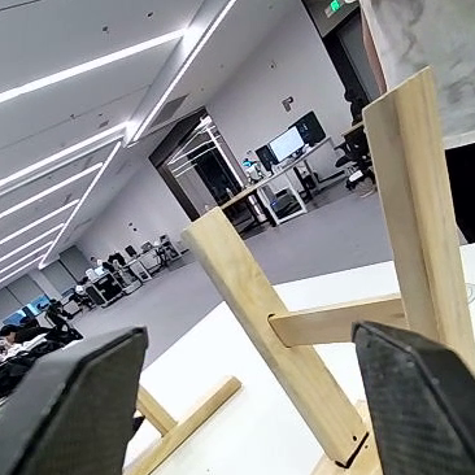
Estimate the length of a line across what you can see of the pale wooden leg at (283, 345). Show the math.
Actual size ≈ 22.8 cm
Edge pixels: (200, 218), (355, 453)
Size in the image = √((355 − 200)² + (453 − 218)²) = 282 px
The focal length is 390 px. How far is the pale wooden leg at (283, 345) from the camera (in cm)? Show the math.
Depth = focal length × actual size ÷ size in the image = 390 × 22.8 ÷ 282 = 31.5 cm
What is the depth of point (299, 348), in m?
0.313
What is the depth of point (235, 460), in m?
0.433
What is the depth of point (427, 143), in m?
0.172
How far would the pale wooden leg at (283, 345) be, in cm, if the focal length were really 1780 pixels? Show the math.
Depth = focal length × actual size ÷ size in the image = 1780 × 22.8 ÷ 282 = 143.9 cm
